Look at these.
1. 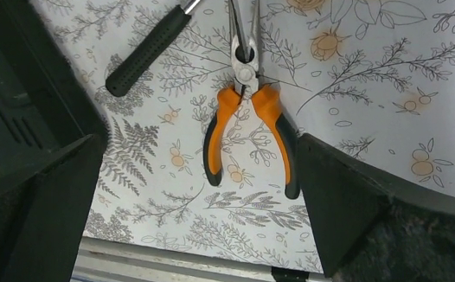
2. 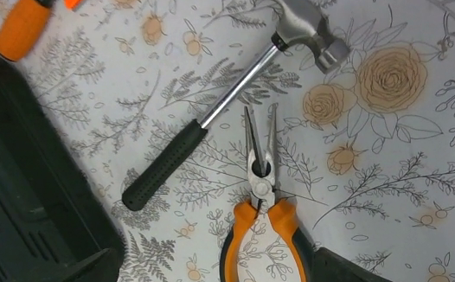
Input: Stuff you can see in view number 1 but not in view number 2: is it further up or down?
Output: down
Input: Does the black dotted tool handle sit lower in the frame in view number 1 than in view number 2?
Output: no
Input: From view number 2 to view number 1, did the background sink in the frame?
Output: no
